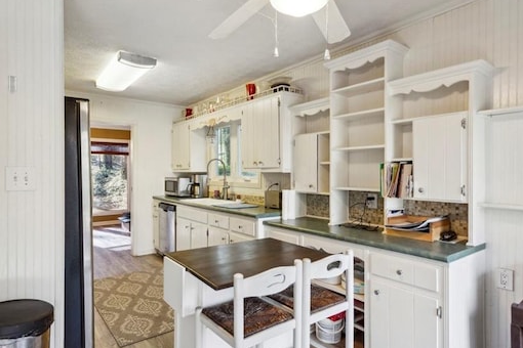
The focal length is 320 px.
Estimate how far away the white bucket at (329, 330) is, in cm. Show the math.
Edges: (314, 328), (343, 328)
Physical size: about 22.9 cm
Apparent size = 343 - 314 = 29 px
Depth = focal length * physical size / apparent size = 320 * 22.9 / 29 = 252.7 cm
